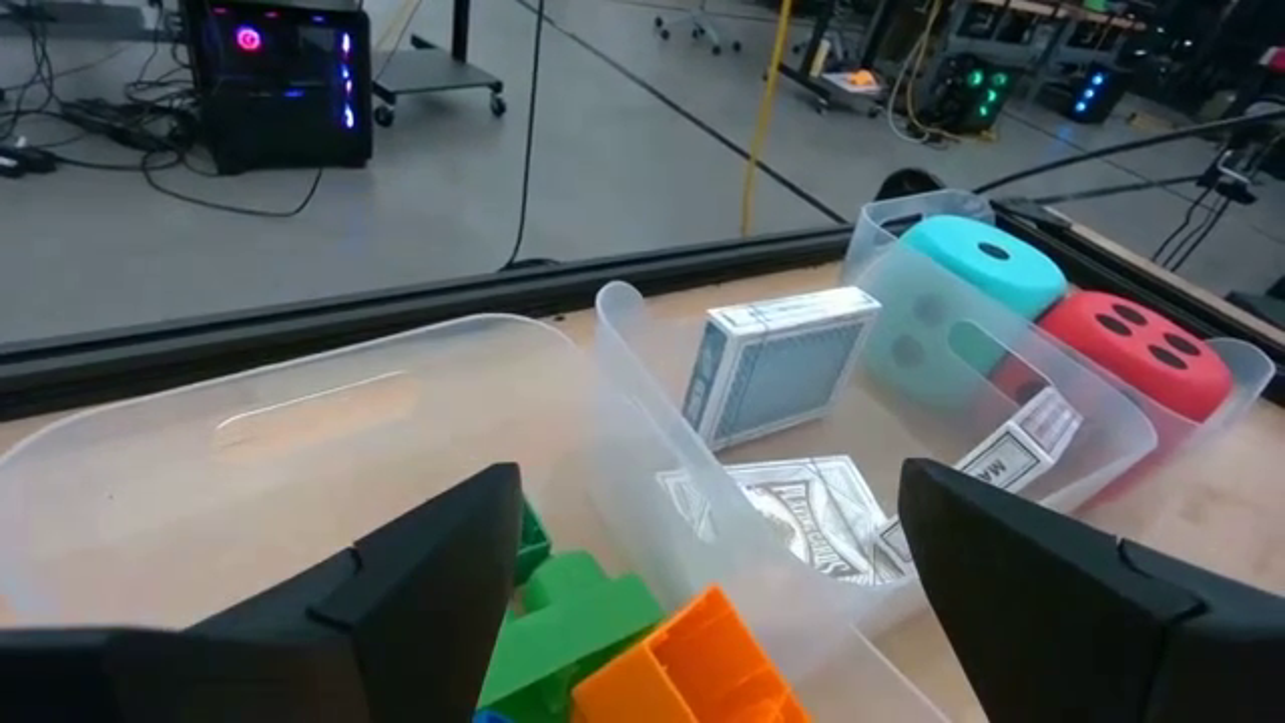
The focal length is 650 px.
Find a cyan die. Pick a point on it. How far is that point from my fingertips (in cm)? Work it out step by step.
Where the fingertips would meet: pixel (708, 483), depth ≈ 11.0 cm
Cyan die: pixel (972, 272), depth ≈ 32.2 cm
Forward = object depth − fingertip depth = 32.2 − 11.0 = 21.2 cm
Right of the fingertips ≈ 15.2 cm
Down from the fingertips ≈ -6.7 cm
Total distance = √(forward² + right² + down²) = √(21.2² + 15.2² + (-6.7)²) = 26.9 cm
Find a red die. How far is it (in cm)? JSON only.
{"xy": [1135, 362], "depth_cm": 28.5}
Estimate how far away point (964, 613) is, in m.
0.088
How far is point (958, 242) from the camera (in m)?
0.340
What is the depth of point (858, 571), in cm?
23.6
